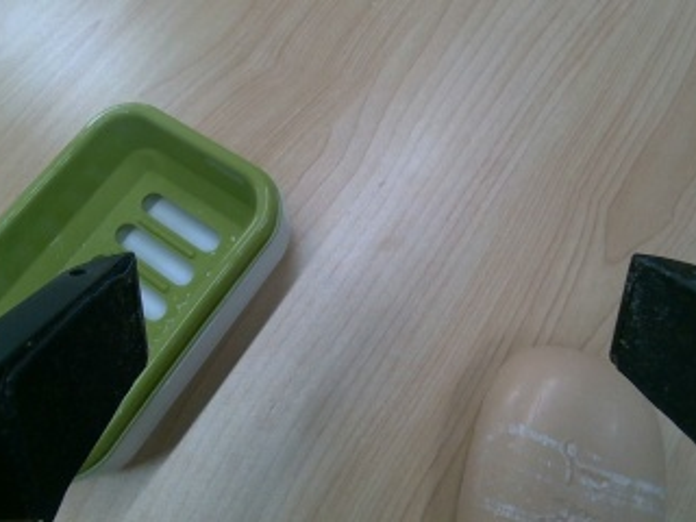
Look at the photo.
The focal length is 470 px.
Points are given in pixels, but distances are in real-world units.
(1) dist point (597,51) to point (170,44)?
Solution: 213 mm
(2) Give a pixel on the soap dish, and its distance along the optical axis in mm. Don't guess: give NOT_FOUND if it isn't shown.
Solution: (85,233), 196 mm
(3) Tell me: point (309,164) or point (427,386), which is nearer the camera?
Solution: point (427,386)
